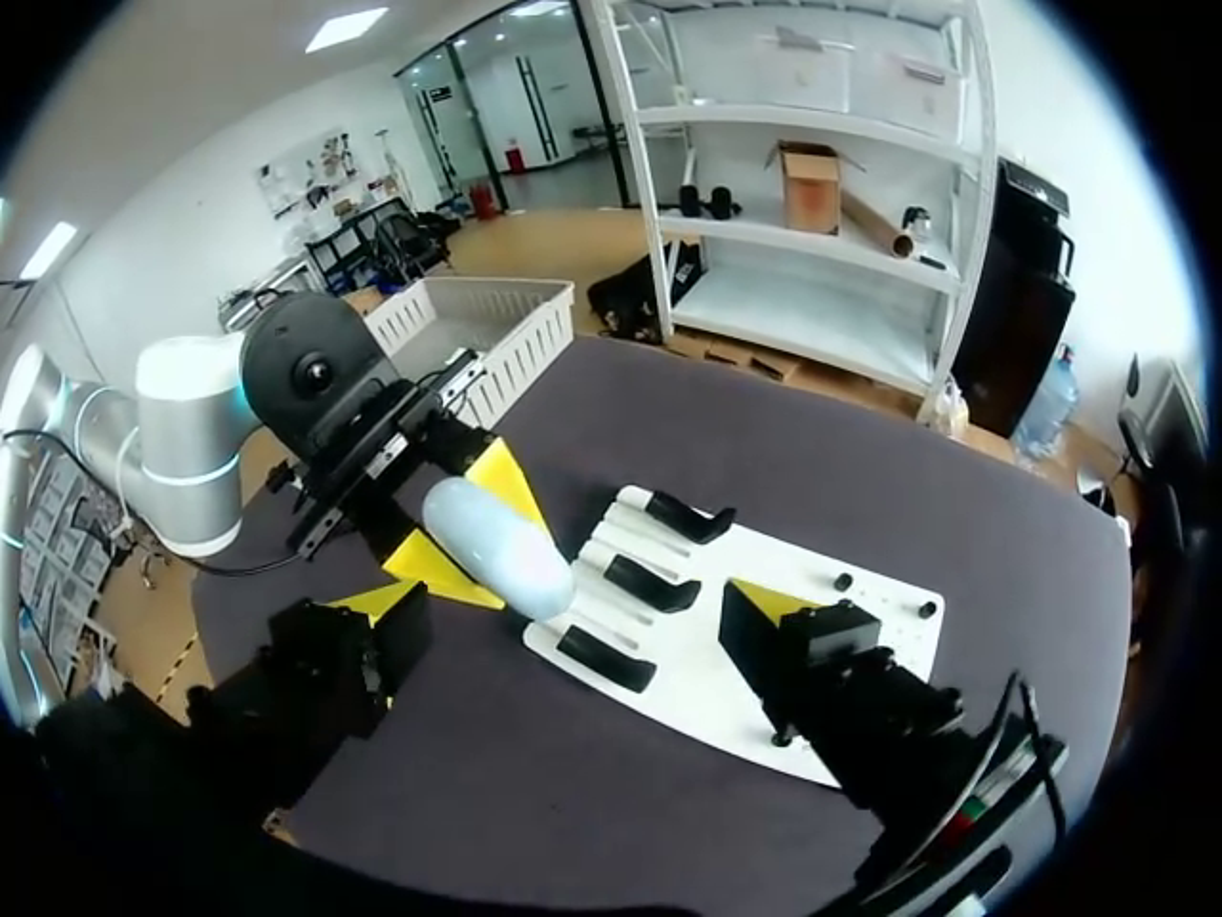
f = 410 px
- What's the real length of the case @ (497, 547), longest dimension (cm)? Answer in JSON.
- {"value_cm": 5.7}
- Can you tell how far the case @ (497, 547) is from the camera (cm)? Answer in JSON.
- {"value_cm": 11.1}
